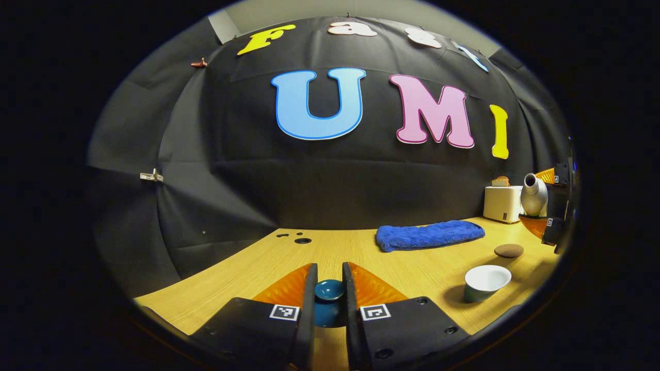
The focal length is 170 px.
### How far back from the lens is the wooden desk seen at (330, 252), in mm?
402 millimetres

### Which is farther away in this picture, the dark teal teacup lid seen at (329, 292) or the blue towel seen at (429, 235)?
the blue towel

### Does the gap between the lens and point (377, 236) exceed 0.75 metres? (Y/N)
N

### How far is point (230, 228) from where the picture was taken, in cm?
54.3 centimetres

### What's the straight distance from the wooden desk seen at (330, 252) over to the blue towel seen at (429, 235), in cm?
29.3 centimetres

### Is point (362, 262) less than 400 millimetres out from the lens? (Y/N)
Y

